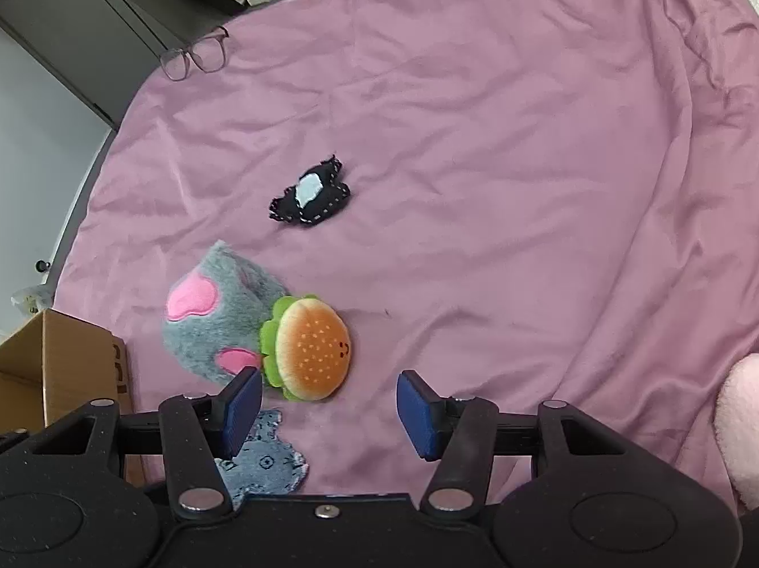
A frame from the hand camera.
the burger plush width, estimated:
5.3 centimeters
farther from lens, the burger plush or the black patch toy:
the black patch toy
